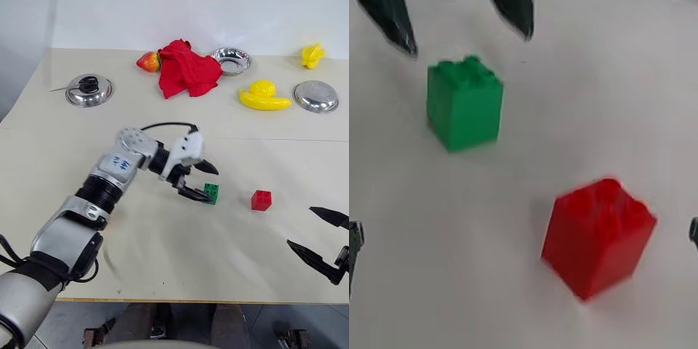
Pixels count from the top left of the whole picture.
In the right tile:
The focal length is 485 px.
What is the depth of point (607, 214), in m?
0.195
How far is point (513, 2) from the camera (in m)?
0.276
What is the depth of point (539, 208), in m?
0.251
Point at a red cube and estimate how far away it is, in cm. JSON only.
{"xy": [598, 238], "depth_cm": 18.9}
